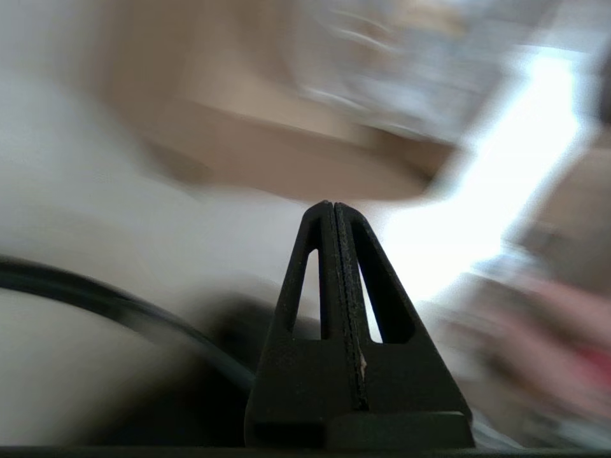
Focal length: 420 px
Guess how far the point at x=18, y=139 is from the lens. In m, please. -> 0.181 m.
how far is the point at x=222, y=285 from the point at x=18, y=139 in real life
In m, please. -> 0.198 m.
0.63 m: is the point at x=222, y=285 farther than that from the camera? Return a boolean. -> False
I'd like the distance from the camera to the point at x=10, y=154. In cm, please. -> 18.2 cm.
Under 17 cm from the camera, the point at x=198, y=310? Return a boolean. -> False
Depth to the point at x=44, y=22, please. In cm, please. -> 16.4 cm.
